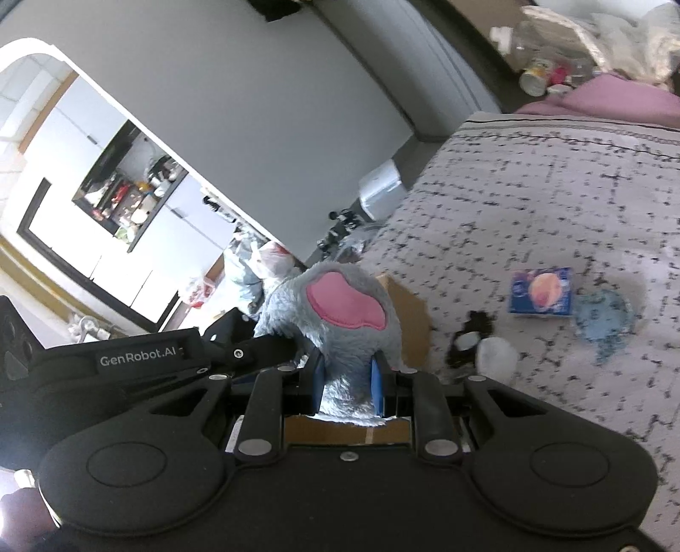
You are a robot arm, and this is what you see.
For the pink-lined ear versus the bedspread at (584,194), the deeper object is the bedspread.
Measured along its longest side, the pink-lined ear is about 3.8 cm.
